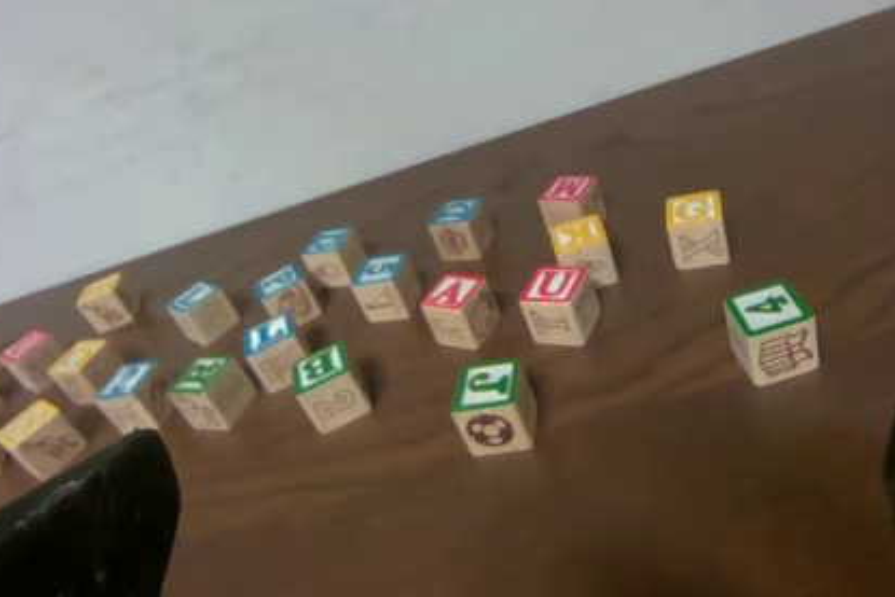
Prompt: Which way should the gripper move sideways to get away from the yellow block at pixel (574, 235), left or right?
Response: left

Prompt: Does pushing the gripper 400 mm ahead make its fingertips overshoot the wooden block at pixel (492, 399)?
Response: yes

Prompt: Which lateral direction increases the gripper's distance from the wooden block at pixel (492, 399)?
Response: right

